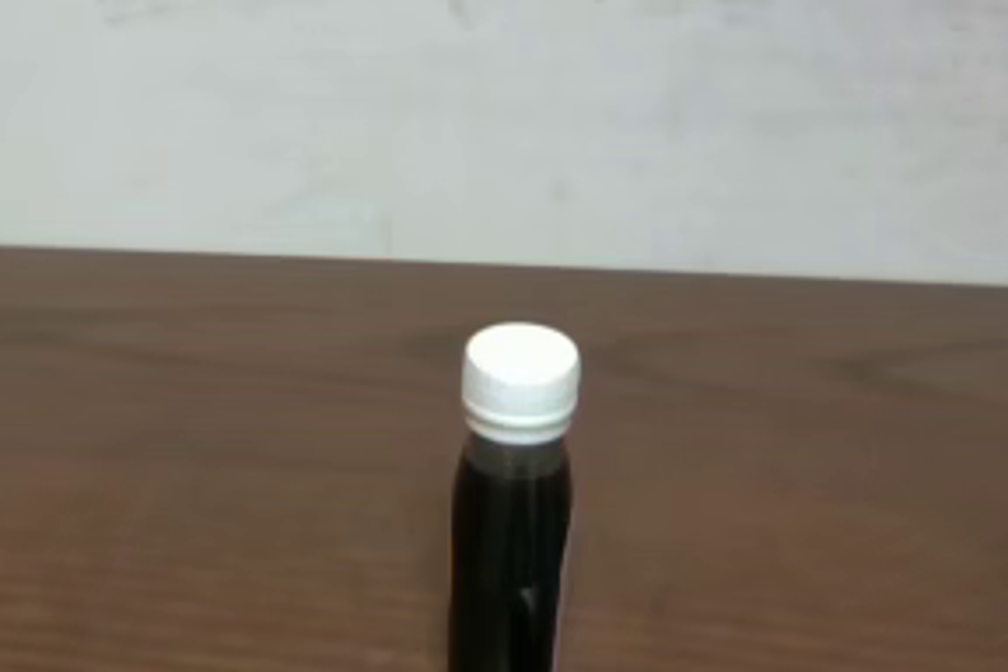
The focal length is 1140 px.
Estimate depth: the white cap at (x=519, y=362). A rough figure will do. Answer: 29 centimeters
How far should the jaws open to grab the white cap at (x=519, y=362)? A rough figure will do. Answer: 3 centimeters
